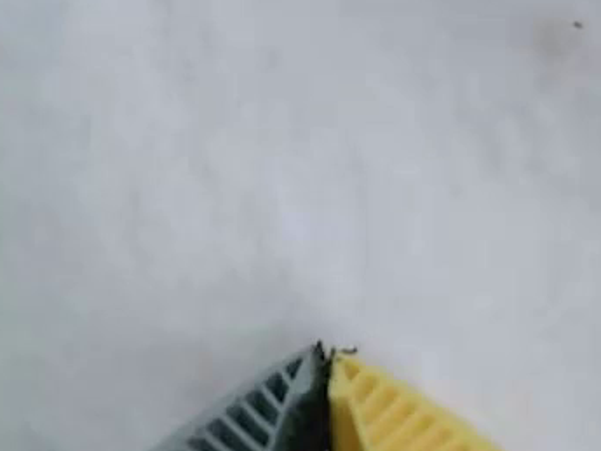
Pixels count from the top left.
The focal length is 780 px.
Input: Does pixel column 49, row 72 appear closer to the camera than pixel column 579, row 265 in this picture?
Output: no
Input: Report the depth value at pixel column 551, row 263. Measure in mm. No need to be exact.
Output: ~142 millimetres
Input: For this image, determine the depth of pixel column 309, row 168. Measure in mm. No need to be exact.
Output: ~153 millimetres
Input: Depth reading at pixel column 297, row 234? Measure in mm. No need to be exact.
Output: ~151 millimetres
Input: How much is the distance from pixel column 415, row 124 to pixel column 579, row 265? Measure in mm. No need to be exact.
Output: ~41 millimetres
